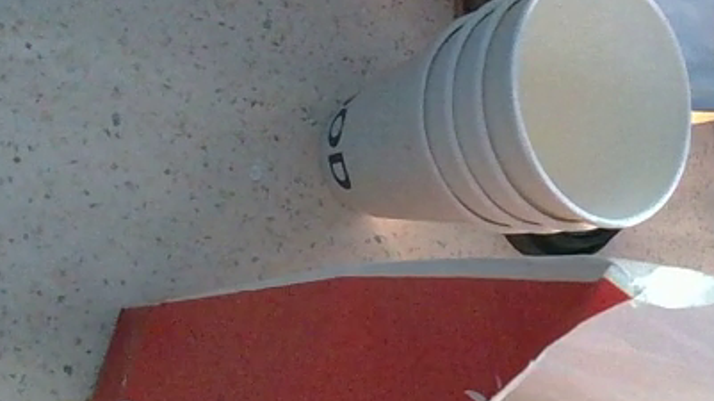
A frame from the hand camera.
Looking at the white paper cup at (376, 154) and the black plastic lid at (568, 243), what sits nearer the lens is the white paper cup.
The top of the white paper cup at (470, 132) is 5.5 inches above the work surface.
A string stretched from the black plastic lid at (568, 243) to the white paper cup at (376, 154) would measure 6.4 inches.
